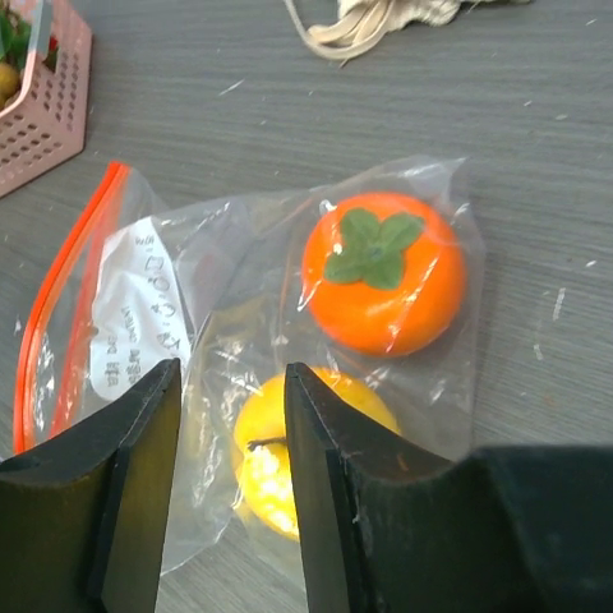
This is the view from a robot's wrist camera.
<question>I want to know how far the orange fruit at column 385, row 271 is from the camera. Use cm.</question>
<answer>about 23.4 centimeters</answer>
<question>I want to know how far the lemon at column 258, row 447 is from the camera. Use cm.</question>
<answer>about 21.8 centimeters</answer>
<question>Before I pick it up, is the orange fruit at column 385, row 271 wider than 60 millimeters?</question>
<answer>yes</answer>
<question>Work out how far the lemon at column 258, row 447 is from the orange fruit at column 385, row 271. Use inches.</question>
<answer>about 3.9 inches</answer>
